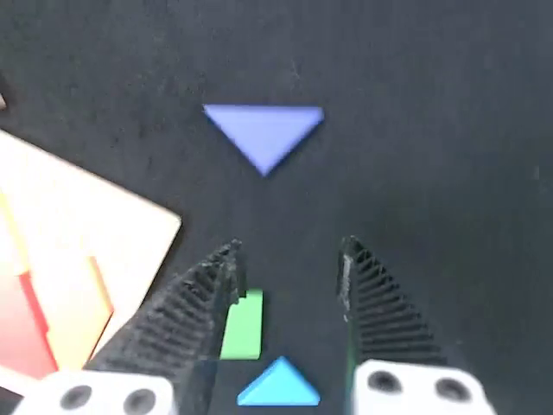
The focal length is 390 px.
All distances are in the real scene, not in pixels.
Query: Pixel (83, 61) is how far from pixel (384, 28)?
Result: Roughly 17.0 centimetres.
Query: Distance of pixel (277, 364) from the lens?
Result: Around 22.7 centimetres.
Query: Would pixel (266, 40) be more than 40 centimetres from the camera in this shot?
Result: No.
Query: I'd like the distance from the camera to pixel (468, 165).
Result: I'd say 24.0 centimetres.
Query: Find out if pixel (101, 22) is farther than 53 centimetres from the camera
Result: No.
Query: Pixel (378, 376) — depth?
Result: Depth: 7.7 centimetres.
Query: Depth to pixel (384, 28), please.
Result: Around 23.0 centimetres.
